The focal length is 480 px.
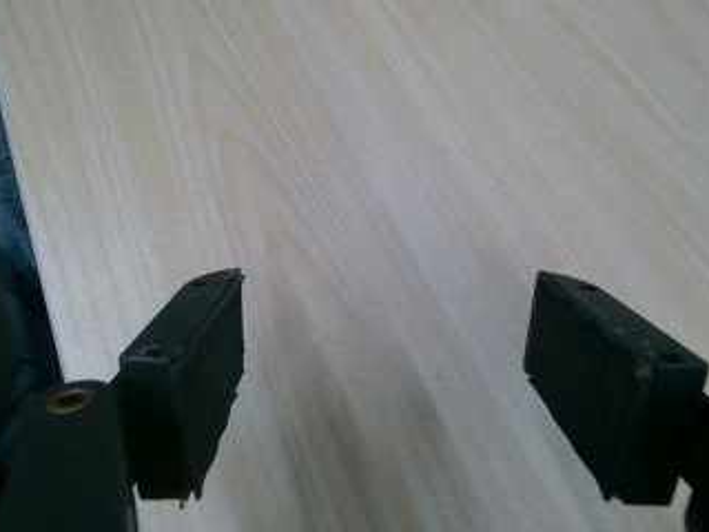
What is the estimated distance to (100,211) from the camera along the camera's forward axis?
15.0 centimetres

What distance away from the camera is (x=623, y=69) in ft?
0.648

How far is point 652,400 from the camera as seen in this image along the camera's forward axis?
67mm

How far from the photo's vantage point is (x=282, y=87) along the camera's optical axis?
177 mm

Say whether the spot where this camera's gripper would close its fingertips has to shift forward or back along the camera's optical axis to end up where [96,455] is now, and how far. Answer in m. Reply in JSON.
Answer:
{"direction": "back", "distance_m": 0.059}

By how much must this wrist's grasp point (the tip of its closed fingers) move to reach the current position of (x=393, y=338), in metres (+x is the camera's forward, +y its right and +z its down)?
(0.029, 0.006, 0.015)

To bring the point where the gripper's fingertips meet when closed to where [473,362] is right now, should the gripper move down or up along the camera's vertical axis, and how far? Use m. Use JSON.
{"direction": "down", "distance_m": 0.021}

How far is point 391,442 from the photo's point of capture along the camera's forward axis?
0.129m

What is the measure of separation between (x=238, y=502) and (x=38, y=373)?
16.8 cm

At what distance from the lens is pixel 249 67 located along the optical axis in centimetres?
18.0

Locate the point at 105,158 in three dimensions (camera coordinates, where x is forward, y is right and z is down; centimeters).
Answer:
(15.8, -8.3, -3.6)

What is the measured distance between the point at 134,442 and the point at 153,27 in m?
0.173

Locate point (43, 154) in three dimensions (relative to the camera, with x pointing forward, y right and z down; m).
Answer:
(0.156, -0.104, -0.037)

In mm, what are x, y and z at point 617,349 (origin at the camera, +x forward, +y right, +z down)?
(72, 38, 12)

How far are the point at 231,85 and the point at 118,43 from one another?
48mm

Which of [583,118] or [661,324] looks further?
[583,118]

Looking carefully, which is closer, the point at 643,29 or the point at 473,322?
the point at 473,322

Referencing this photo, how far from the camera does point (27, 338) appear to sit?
0.232m

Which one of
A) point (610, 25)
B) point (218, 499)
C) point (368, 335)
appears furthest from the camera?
point (610, 25)

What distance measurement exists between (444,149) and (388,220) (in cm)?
3.6

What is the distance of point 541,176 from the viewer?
0.562ft

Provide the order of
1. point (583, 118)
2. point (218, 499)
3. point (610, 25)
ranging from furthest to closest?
point (610, 25), point (583, 118), point (218, 499)

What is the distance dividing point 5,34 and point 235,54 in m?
0.087

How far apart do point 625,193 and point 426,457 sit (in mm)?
116

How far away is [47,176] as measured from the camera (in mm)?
153

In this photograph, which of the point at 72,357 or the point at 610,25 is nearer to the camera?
the point at 72,357

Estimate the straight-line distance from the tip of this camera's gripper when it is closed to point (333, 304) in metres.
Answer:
0.034
